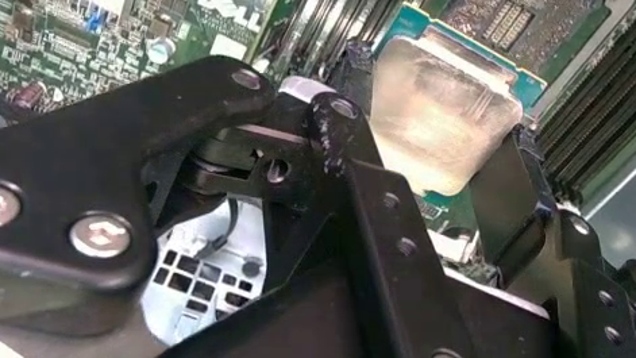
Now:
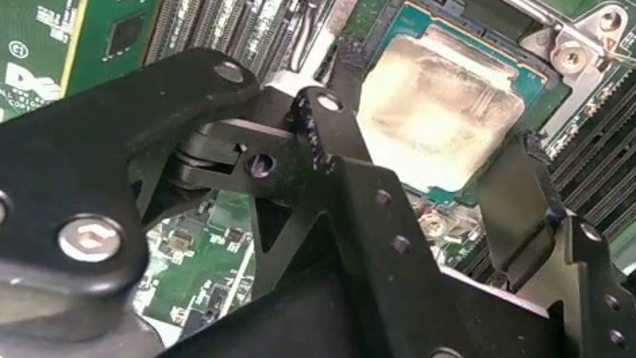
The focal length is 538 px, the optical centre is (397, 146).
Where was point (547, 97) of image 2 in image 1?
[592, 17]
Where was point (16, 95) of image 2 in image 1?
[203, 12]
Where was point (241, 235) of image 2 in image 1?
hidden
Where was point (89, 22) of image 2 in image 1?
out of view
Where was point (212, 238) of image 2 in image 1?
hidden
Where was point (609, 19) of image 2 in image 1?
out of view
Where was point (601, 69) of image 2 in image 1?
out of view
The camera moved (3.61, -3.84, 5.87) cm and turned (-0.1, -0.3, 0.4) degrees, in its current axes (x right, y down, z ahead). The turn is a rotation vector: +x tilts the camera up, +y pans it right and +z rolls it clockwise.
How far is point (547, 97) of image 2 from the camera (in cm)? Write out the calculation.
In image 1: (592, 17)
Lens distortion: small
Without the rotation = (592, 17) rotated by (0.1, 0.3, -0.4) degrees = (594, 14)
Disparity in y = 14 - 97 = -83 px
Pixels from centre = 14 - 146 = -132 px
Depth = (focal length * move down - pixels from centre * move ahead) / disparity = (538 * (-3.84) - (-132) * 5.87) / (-83) = (-2065.92 - (-774.84)) / (-83) = -1291.08 / (-83) = 15.6 cm
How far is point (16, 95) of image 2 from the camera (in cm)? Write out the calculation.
In image 1: (203, 12)
Lens distortion: small
Without the rotation = (203, 12) rotated by (0.1, 0.3, -0.4) degrees = (205, 13)
Disparity in x = 205 - 16 = 189 px
Pixels from centre = 205 - 397 = -192 px
Depth = (focal length * move right - pixels from centre * move ahead) / disparity = (538 * 3.61 - (-192) * 5.87) / 189 = (1942.18 - (-1127.04)) / 189 = 3069.22 / 189 = 16.2 cm
